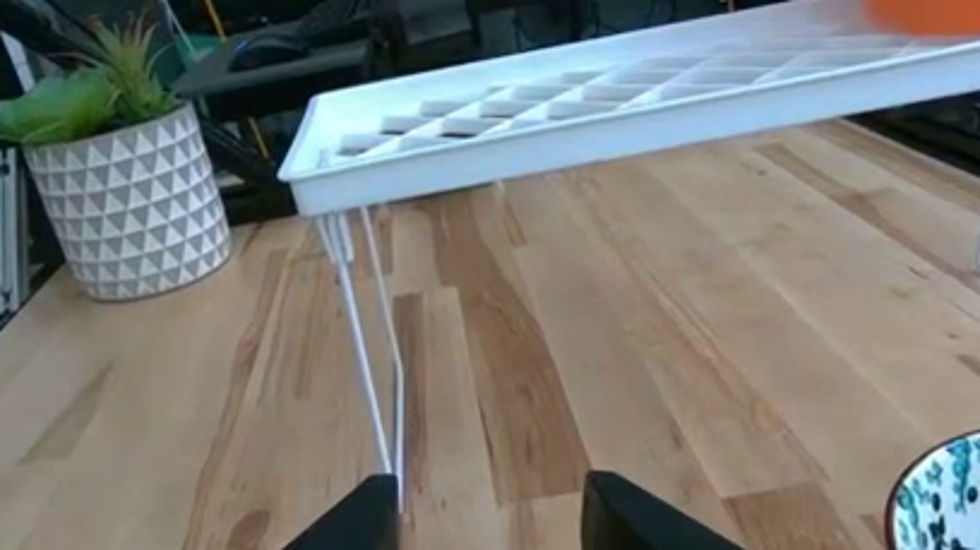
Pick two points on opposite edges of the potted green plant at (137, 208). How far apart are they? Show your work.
True size ~ 17.7 cm
Edge pixels: (70, 73), (176, 286)
Size in the image = sqrt((176 - 70)**2 + (286 - 73)**2) = 238 px
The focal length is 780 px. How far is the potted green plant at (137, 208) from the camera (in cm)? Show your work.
Distance = focal length * true size / size in the image = 780 * 17.7 / 238 = 58.0 cm
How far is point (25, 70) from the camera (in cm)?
66.4
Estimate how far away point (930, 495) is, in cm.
22.4
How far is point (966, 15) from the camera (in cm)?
26.9
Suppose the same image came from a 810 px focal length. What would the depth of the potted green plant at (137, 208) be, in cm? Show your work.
Distance = focal length * true size / size in the image = 810 * 17.7 / 238 = 60.2 cm
